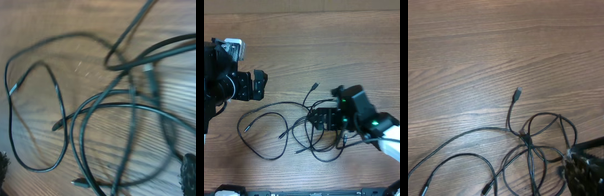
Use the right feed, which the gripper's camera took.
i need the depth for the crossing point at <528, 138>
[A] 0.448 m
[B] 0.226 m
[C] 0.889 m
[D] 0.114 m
A
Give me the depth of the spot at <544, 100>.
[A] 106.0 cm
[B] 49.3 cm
B
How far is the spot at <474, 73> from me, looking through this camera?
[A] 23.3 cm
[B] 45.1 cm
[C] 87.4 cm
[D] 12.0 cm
B
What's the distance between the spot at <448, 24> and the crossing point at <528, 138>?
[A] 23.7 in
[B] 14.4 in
B
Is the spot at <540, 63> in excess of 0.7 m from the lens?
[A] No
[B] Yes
A
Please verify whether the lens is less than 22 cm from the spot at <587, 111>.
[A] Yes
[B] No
B
